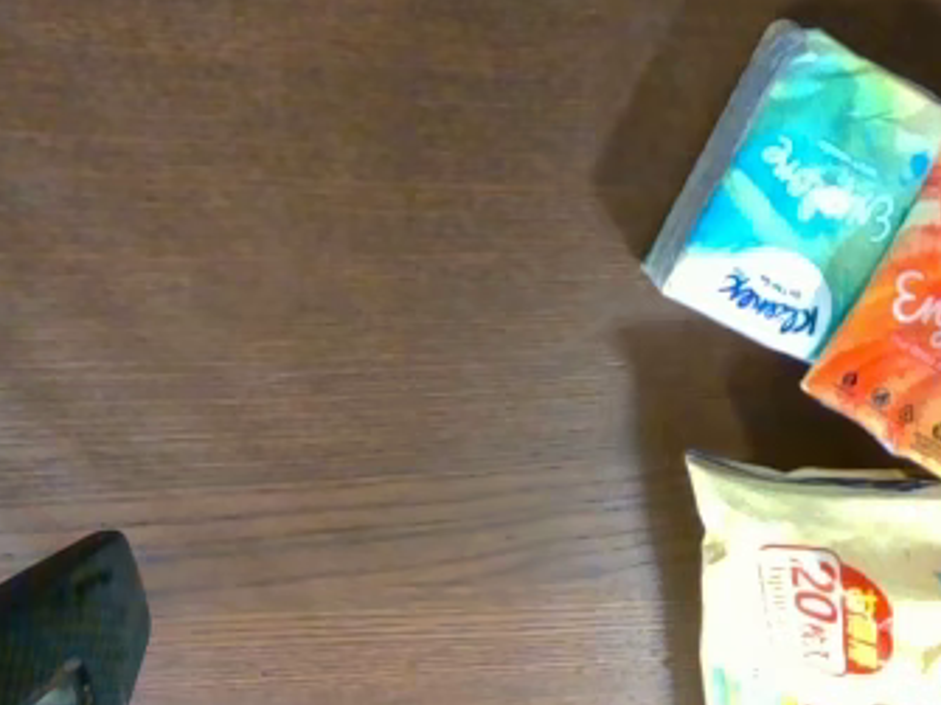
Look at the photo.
est. length of the teal tissue pack at column 830, row 139 (millimetres) ... 73
true width of the teal tissue pack at column 830, row 139 (millimetres) ... 51
the yellow packet at column 872, row 658 depth (millimetres) ... 236
the yellow packet at column 872, row 658 distance from the teal tissue pack at column 830, row 139 (millimetres) ... 135
